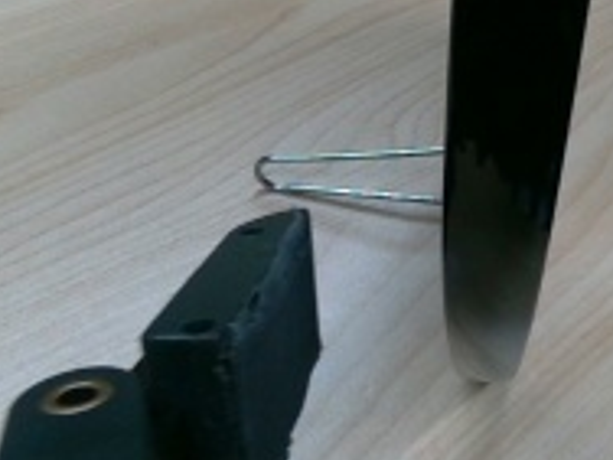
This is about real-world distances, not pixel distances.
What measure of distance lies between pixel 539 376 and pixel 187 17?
18.3cm

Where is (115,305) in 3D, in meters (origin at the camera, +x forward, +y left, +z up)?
(0.202, 0.049, -0.021)

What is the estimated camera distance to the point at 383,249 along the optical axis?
0.713 ft

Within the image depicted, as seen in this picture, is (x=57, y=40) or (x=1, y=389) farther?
(x=57, y=40)

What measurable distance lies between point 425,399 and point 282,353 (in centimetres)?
10.7

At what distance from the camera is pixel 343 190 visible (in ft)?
0.752

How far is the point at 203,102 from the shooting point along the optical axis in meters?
0.253

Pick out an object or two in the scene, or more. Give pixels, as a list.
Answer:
- thin bent wire stand [350,177]

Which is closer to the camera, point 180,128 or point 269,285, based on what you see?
point 269,285

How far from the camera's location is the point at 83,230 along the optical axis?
21.8 centimetres

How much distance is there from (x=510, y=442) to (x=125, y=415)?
13.3 cm

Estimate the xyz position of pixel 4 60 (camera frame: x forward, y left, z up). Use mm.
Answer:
(260, 95, 54)

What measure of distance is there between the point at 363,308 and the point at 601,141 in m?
0.120

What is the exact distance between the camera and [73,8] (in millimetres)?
280

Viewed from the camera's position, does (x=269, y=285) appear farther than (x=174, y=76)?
No

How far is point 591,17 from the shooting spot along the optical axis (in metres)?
0.304

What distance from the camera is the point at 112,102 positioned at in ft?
0.822

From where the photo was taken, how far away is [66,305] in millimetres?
202
